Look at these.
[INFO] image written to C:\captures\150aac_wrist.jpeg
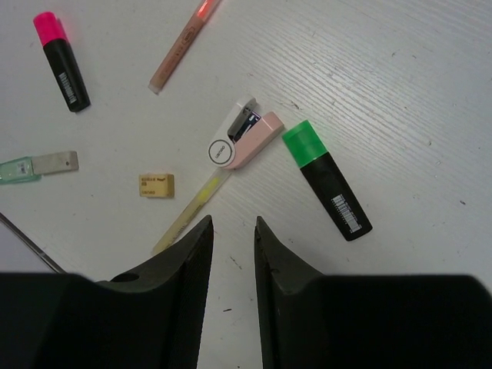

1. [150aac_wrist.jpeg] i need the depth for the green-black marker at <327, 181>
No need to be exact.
It's about 24 cm away.
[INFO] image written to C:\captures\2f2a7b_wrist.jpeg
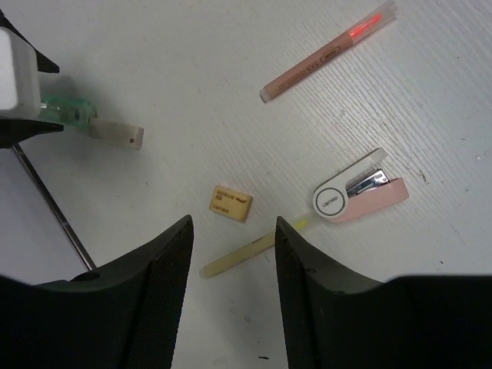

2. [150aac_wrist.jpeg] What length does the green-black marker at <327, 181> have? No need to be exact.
Around 10 cm long.
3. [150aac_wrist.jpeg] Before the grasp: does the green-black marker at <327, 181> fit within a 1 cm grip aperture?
no
